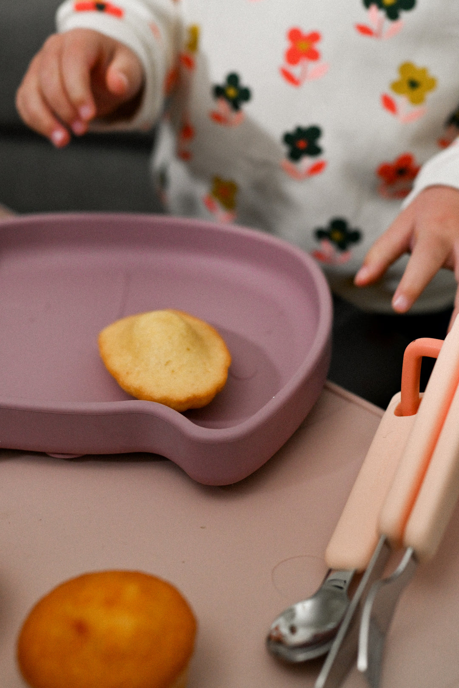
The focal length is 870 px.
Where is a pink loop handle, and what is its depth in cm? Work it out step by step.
Position in the image: (415, 372)
Opposite edges: (402, 415), (426, 337)
Size in pixels = √((426 - 402)² + (415 - 337)²) = 82 px
Real size ≈ 3.2 cm
Depth = focal length × real size / size in pixels = 870 × 3.2 / 82 = 34.0 cm
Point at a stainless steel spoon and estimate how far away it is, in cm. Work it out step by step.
Position in the image: (311, 621)
Opposite edges: (279, 656), (354, 571)
Size in pixels = √((354 - 279)² + (656 - 571)²) = 113 px
Real size ≈ 4.0 cm
Depth = focal length × real size / size in pixels = 870 × 4.0 / 113 = 30.8 cm
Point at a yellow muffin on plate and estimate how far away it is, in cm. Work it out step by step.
Position in the image: (166, 358)
Opposite edges: (98, 339), (226, 375)
Size in pixels = √((226 - 98)² + (375 - 339)²) = 133 px
Real size ≈ 5.8 cm
Depth = focal length × real size / size in pixels = 870 × 5.8 / 133 = 37.9 cm
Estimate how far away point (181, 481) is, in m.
0.364
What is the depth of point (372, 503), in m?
0.326
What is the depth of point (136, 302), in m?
0.449
